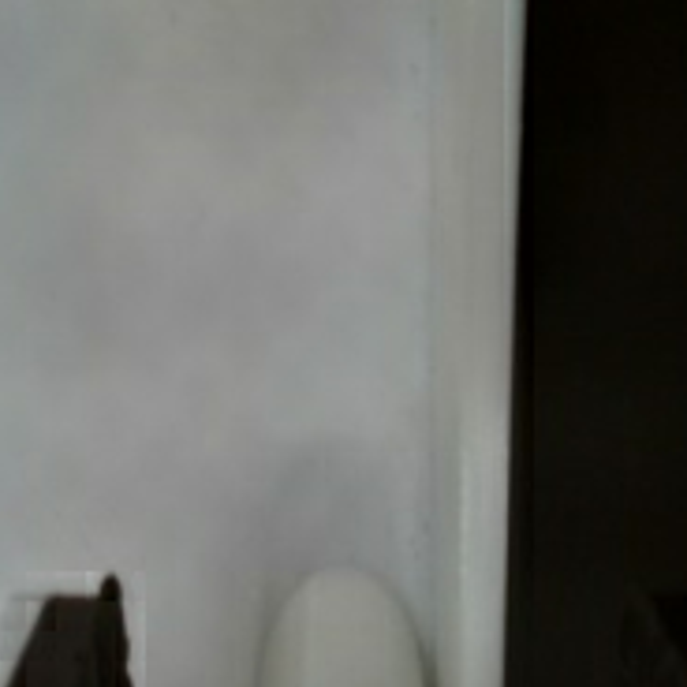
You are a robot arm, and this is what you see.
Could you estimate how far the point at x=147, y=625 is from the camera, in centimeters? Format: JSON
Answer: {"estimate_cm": 11.7}
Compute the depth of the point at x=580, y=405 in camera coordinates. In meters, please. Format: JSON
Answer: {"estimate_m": 0.113}
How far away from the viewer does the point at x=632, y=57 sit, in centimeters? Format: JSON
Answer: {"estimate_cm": 10.0}
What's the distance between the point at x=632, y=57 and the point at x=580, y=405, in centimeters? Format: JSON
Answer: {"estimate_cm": 3.6}
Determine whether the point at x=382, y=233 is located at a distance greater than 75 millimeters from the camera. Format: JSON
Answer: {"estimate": true}
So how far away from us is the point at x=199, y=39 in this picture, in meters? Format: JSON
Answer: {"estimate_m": 0.095}
